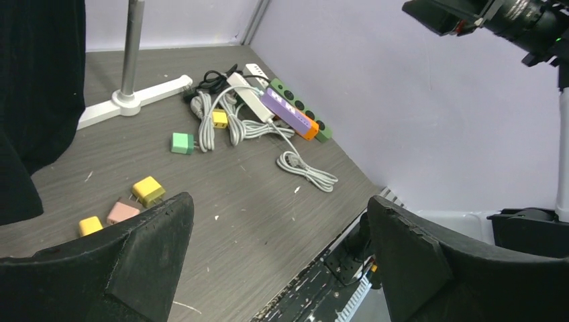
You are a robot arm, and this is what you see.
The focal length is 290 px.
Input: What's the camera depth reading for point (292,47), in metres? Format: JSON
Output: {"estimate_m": 0.978}
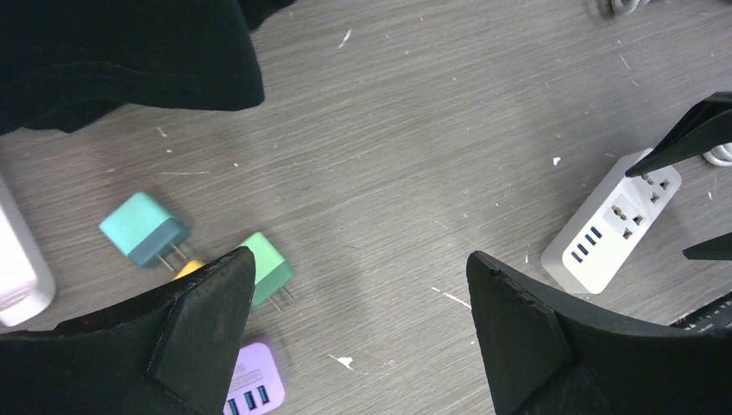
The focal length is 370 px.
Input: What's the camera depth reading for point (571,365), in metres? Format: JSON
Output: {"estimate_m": 0.072}
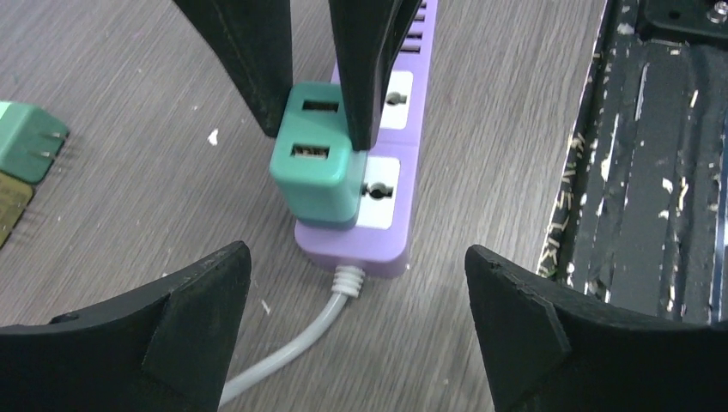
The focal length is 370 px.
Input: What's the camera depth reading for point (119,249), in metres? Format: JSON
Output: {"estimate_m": 0.198}
